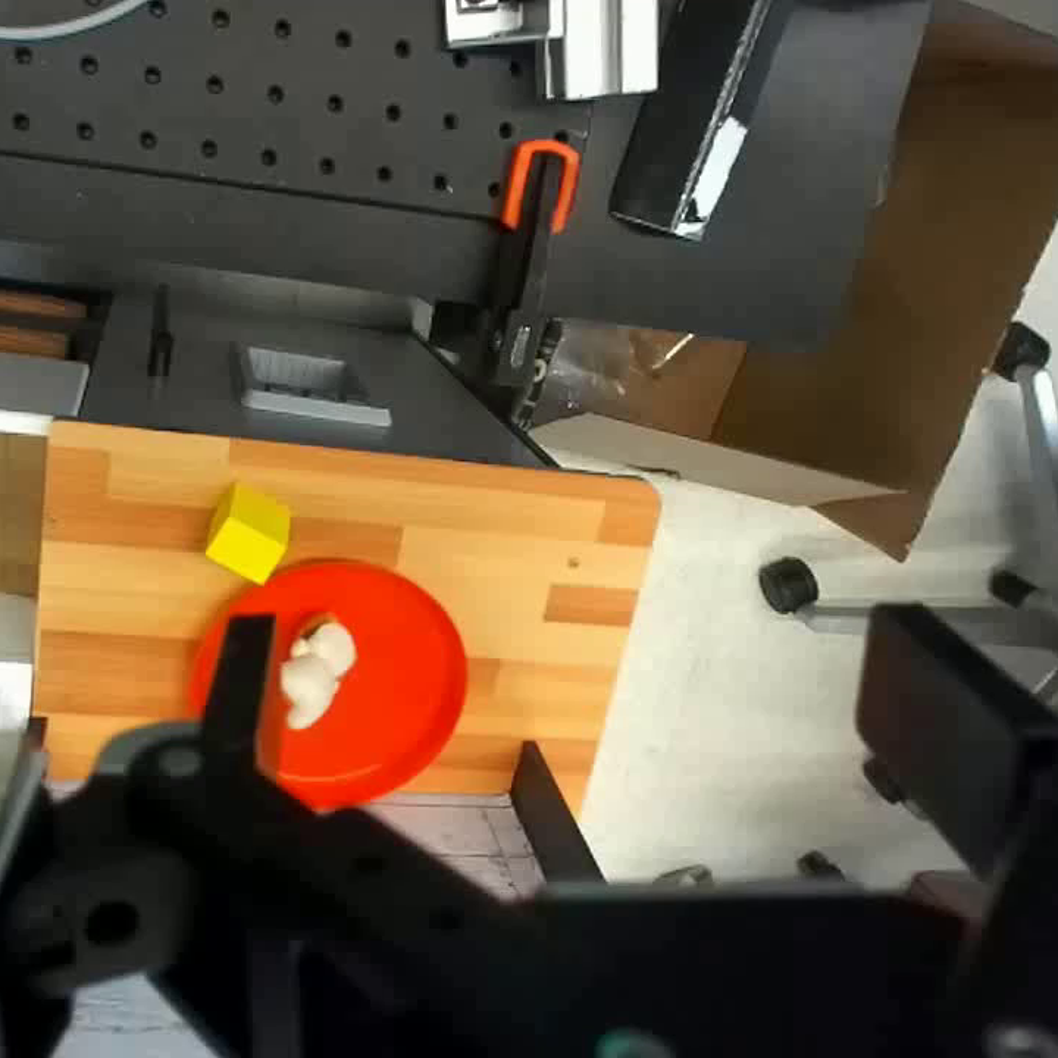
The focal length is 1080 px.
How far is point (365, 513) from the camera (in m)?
0.68
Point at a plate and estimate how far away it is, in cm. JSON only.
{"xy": [403, 698], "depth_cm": 73.4}
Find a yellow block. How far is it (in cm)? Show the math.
Location: (247, 534)
Edge pixels: (234, 574), (266, 493)
Size in pixels = sqrt((266 - 234)^2 + (574 - 493)^2) = 87 px
Physical size ≈ 5.3 cm
Distance from the camera = focal length * physical size / size in pixels = 1080 * 5.3 / 87 = 65.8 cm
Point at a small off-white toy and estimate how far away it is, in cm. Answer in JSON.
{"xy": [310, 689], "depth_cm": 67.9}
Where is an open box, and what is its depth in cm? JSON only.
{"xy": [974, 190], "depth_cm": 99.1}
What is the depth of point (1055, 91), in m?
0.93
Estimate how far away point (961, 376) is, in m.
0.95
